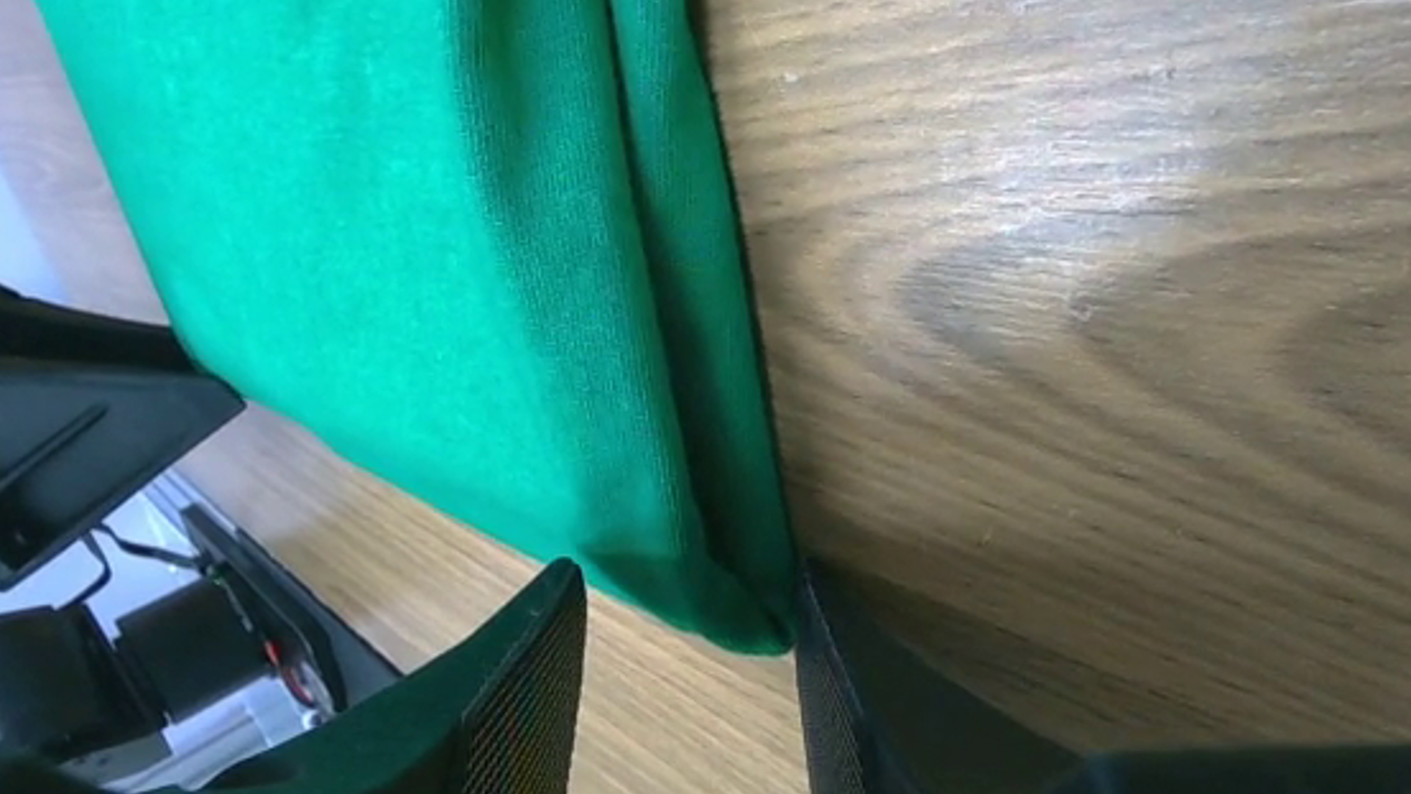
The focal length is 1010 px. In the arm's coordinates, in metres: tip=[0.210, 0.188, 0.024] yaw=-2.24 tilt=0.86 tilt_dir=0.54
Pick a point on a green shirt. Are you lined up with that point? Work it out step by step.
Green shirt: pixel (389, 162)
Going straight down, the gripper lands at: (685, 579)
Offset right in the picture ≈ -0.056 m
Offset up in the picture ≈ 0.051 m
Picture right, in the arm's axes = (cos(yaw), sin(yaw)) = (cos(-2.24), sin(-2.24)) = (-0.620, -0.784)
Picture up, in the arm's axes = (-sin(yaw), cos(yaw)) = (0.784, -0.620)
Move = offset right * picture right + offset up * picture up = -0.056 * (-0.620, -0.784) + 0.051 * (0.784, -0.620) = (0.075, 0.012) m
New position = tip + move = (0.210, 0.188) + (0.075, 0.012) = (0.285, 0.200) m
Length of the move = sqrt(0.075^2 + 0.012^2) = 0.076 m
Lined up (within 0.02 m)? 0.076 >= 0.02, so no
